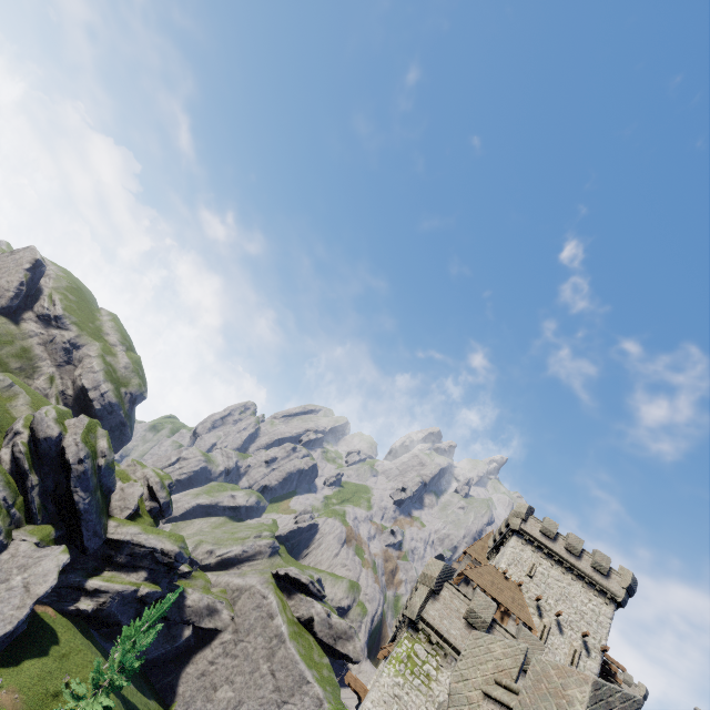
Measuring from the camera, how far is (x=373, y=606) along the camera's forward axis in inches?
3046

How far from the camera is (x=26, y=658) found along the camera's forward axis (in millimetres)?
34625

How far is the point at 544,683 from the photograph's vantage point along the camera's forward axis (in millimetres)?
7062

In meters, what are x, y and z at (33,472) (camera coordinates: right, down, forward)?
(-38.51, 14.03, 42.56)

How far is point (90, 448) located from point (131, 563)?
16.2m

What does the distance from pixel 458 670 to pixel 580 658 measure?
33.1 m

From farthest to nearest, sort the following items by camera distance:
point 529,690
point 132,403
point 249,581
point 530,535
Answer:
point 132,403
point 249,581
point 530,535
point 529,690

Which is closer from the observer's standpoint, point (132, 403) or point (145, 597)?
point (145, 597)

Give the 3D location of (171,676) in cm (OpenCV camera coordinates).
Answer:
(-2626, 4594, 5078)

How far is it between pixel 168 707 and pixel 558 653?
5103 centimetres

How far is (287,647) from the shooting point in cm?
5025

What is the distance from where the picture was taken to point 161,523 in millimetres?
78188

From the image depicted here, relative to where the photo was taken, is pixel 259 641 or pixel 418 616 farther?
pixel 259 641

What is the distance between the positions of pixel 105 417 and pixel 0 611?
119 feet

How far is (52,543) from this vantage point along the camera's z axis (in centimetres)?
4181

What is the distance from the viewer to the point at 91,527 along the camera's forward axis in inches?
1750

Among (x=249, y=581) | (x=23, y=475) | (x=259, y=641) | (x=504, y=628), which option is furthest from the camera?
(x=249, y=581)

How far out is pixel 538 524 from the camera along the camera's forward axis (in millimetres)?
37906

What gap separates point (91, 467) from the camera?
4491 centimetres

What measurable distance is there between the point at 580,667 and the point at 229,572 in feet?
179

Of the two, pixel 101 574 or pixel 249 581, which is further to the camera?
pixel 249 581

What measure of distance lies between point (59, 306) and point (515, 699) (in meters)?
86.5

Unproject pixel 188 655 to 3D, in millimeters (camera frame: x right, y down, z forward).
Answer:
(-24780, 44537, 52688)
